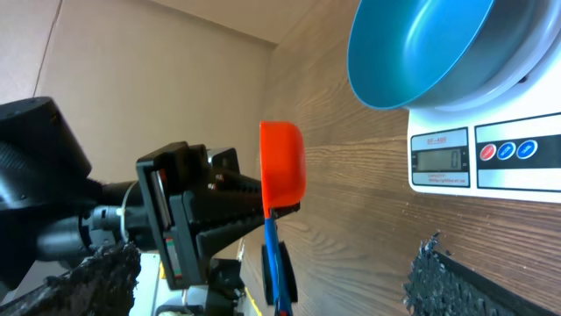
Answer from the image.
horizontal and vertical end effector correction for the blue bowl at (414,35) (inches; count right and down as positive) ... [5.8, -2.5]
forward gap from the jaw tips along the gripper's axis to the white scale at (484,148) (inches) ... 6.1
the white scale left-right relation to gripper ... right
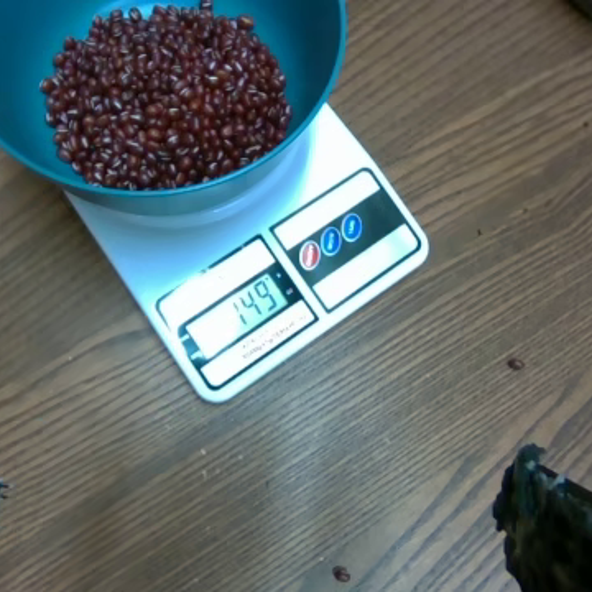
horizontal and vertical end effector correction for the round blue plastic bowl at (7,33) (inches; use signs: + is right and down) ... [-4.6, -2.9]
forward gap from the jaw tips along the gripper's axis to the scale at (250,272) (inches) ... 7.5
